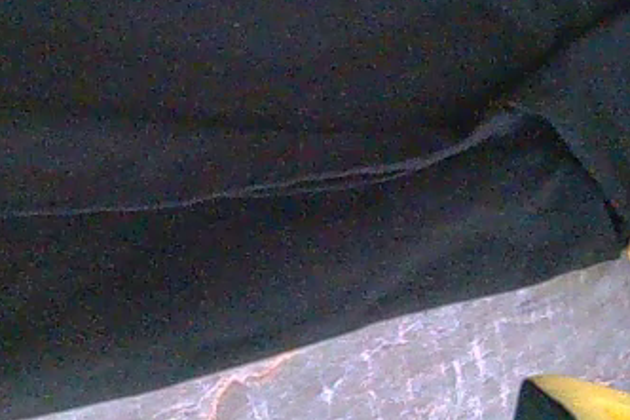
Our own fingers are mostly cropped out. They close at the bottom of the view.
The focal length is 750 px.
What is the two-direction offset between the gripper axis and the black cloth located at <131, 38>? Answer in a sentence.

The alignment correction needed for the black cloth located at <131, 38> in the gripper frame is 3.3 cm left and 0.1 cm up.

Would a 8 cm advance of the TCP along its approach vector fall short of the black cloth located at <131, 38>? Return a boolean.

true

